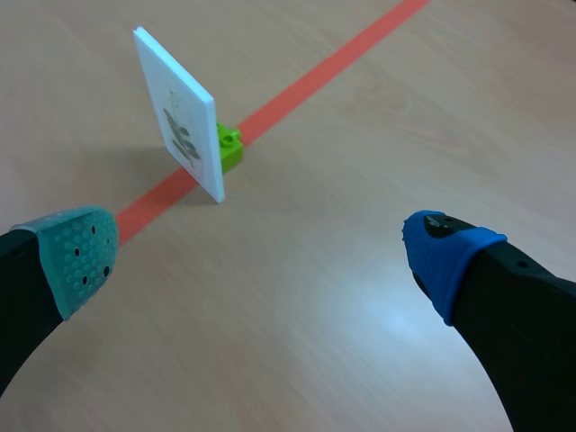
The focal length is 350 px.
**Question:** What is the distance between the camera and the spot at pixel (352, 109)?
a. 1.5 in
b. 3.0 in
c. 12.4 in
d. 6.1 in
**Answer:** c. 12.4 in

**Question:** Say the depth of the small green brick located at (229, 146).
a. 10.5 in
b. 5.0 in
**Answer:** a. 10.5 in

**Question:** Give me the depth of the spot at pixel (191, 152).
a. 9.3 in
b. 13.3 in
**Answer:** a. 9.3 in

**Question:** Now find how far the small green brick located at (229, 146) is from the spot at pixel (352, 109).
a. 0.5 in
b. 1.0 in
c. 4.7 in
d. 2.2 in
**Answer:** c. 4.7 in

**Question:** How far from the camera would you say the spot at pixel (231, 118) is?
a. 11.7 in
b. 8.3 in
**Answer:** a. 11.7 in

